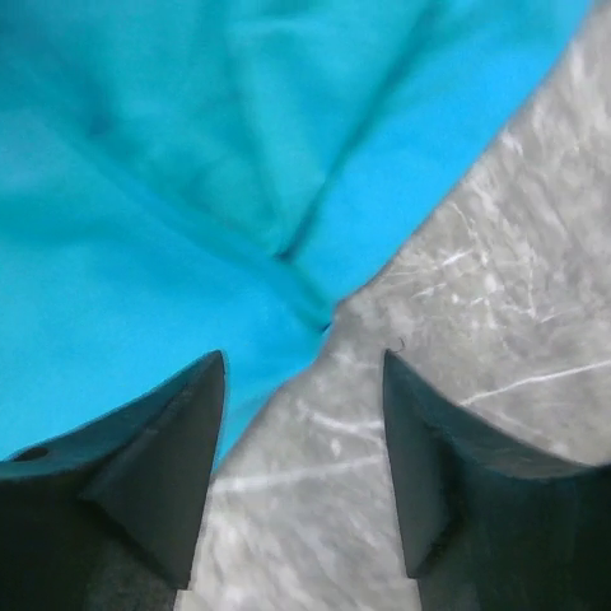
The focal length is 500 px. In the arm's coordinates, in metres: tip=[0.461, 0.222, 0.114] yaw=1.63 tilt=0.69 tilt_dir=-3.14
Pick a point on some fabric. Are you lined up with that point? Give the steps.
Fabric: pixel (149, 185)
Where the gripper would land if lowered vertically: (302, 309)
Gap right in the picture ≈ -0.065 m
Gap up in the picture ≈ 0.056 m
Picture right, in the arm's axes = (cos(yaw), sin(yaw)) = (cos(1.63), sin(1.63)) = (-0.059, 0.998)
Picture up, in the arm's axes = (-sin(yaw), cos(yaw)) = (-0.998, -0.059)
Move = gap right × picture right + gap up × picture up = -0.065 × (-0.059, 0.998) + 0.056 × (-0.998, -0.059) = (-0.052, -0.068) m
New position = tip + move = (0.461, 0.222) + (-0.052, -0.068) = (0.409, 0.154) m
Length of the move = √((-0.052)² + (-0.068)²) = 0.086 m
Lined up (within 0.02 m)? 0.086 ≥ 0.02, so no
